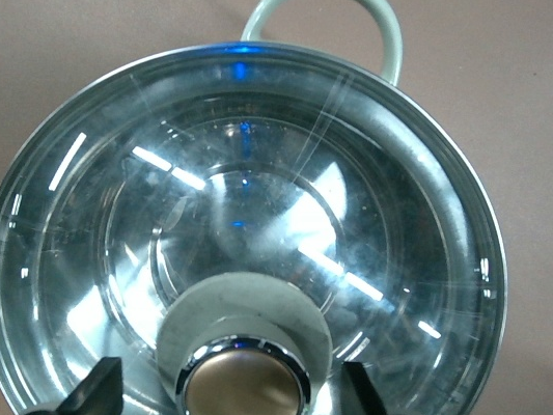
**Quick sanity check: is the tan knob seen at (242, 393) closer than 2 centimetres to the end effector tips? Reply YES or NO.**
NO

